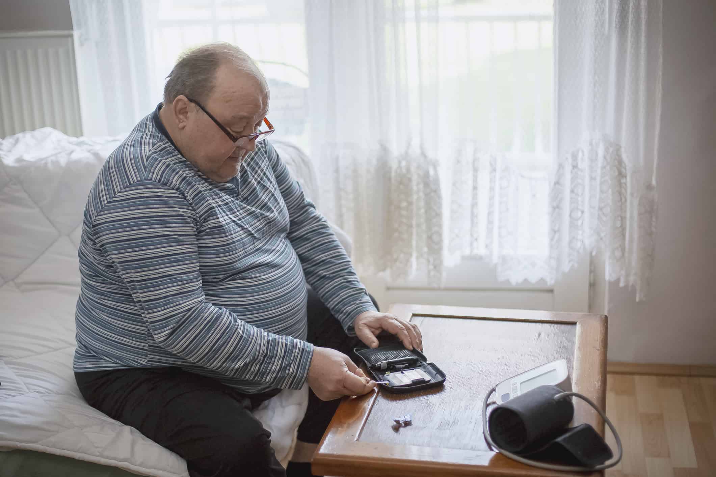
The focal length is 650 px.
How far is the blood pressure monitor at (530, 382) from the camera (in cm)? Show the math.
Edge pixels: (490, 399), (571, 384)
Physical size ≈ 12.9 cm
Size in the image = √((571 - 490)² + (399 - 384)²) = 82 px
Distance = focal length · physical size / size in the image = 650 · 12.9 / 82 = 102.3 cm
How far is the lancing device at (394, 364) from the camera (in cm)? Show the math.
Edge pixels: (369, 367), (419, 361)
Physical size ≈ 8.9 cm
Size in the image = √((419 - 369)² + (367 - 361)²) = 50 px
Distance = focal length · physical size / size in the image = 650 · 8.9 / 50 = 115.7 cm
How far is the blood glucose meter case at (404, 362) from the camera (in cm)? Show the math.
Edge pixels: (379, 335), (438, 386)
Physical size ≈ 13.7 cm
Size in the image = √((438 - 379)² + (386 - 335)²) = 78 px
Distance = focal length · physical size / size in the image = 650 · 13.7 / 78 = 114.2 cm
